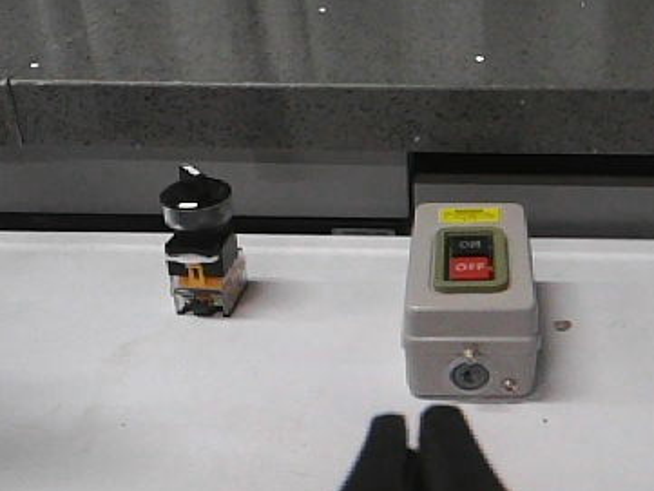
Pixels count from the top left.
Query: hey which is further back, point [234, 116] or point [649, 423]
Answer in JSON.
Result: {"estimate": "point [234, 116]"}
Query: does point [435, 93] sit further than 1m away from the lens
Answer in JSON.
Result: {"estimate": false}
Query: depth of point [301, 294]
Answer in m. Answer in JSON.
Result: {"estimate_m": 0.48}
